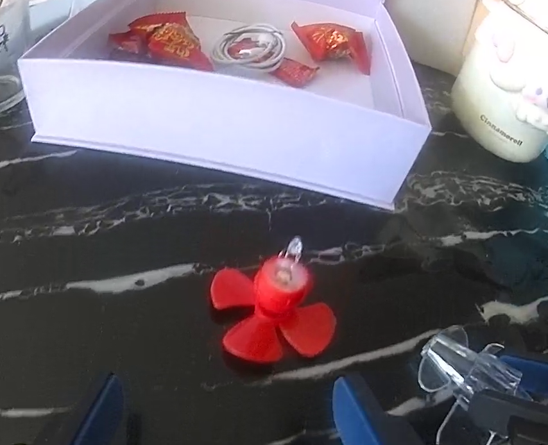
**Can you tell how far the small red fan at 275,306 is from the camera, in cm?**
around 14.6 cm

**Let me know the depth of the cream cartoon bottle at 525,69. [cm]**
around 21.7 cm

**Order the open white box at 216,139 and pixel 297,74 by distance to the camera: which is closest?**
the open white box at 216,139

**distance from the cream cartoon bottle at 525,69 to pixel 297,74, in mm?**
around 171 mm

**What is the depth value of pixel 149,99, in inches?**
around 7.3 in

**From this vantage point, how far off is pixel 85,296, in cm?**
around 15.4 cm

